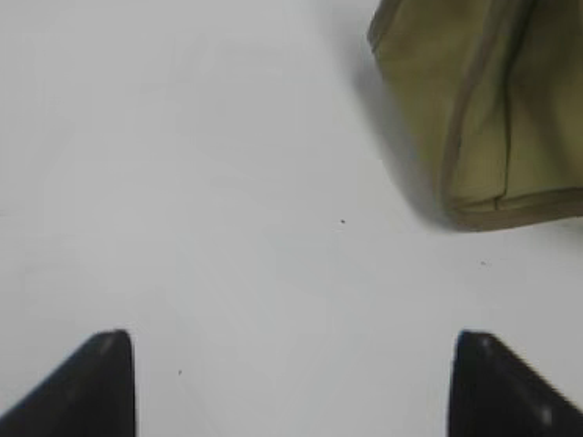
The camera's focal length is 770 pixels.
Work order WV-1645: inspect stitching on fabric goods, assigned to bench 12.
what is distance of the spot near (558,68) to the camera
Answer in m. 0.353 m.
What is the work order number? WV-1645
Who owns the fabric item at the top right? The photo doesn't show who owns the fabric item, so I can't tell.
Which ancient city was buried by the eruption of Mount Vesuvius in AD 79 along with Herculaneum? Pompeii was buried along with Herculaneum in that eruption.
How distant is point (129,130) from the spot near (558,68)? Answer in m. 0.247 m.
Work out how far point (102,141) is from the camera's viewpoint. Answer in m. 0.457 m.
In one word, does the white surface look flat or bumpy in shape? Flat
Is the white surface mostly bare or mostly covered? The white surface is mostly bare.
